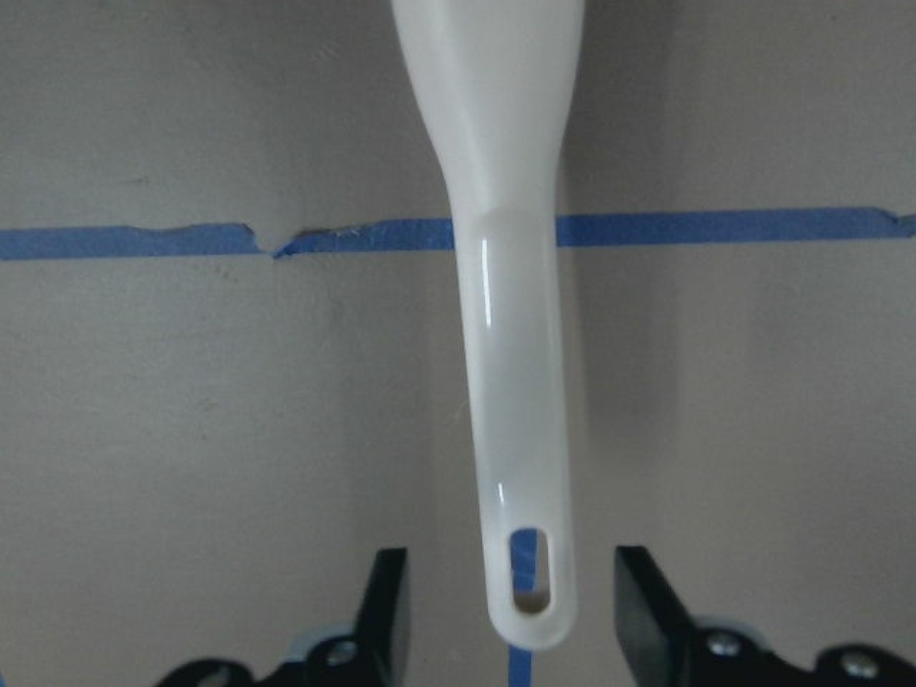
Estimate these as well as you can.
<question>Give the distance from the end effector fingertips to the brush @ column 518, row 387. Answer in mm. A rough figure will do.</question>
<answer>49 mm</answer>
